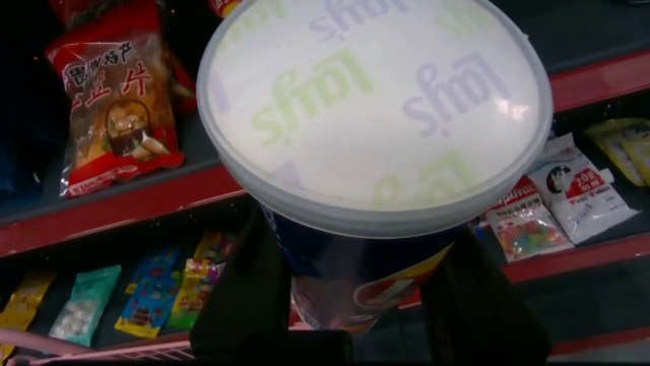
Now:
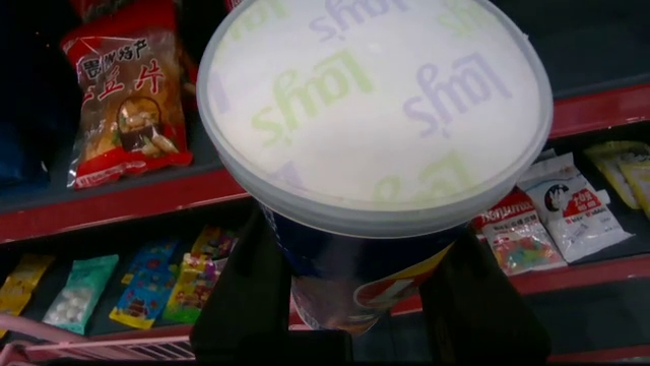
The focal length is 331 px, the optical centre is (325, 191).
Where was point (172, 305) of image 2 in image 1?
[176, 312]
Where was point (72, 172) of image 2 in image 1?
[64, 181]
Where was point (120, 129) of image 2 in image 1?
[109, 134]
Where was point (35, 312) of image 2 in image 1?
[40, 327]
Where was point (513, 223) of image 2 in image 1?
[516, 207]
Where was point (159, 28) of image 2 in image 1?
[144, 31]
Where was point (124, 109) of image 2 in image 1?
[112, 113]
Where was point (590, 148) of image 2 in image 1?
[590, 128]
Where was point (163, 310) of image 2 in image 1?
[168, 317]
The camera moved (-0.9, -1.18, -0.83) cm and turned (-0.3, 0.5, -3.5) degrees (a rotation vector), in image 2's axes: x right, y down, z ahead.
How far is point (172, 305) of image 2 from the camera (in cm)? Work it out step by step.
Same point in image 1: (176, 312)
Lens distortion: small
Corrected for the turn = (176, 312) rotated by (0.3, -0.5, 3.5) degrees = (166, 301)
Disparity in x = 166 - 172 = -6 px, too small to triangulate
Estimated depth ≈ 74.9 cm
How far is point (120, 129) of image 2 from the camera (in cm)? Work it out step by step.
Same point in image 1: (109, 134)
Lens distortion: small
Corrected for the turn = (109, 134) rotated by (0.3, -0.5, 3.5) degrees = (109, 119)
Disparity in x = 109 - 120 = -11 px
Pixels from centre = 109 - 325 = -216 px
Depth = (focal length * move right - pixels from centre * move ahead) / disparity = (331 * (-0.9) - (-216) * (-0.83)) / (-11) = (-297.9 - 179.28) / (-11) = -477.18 / (-11) = 43.4 cm
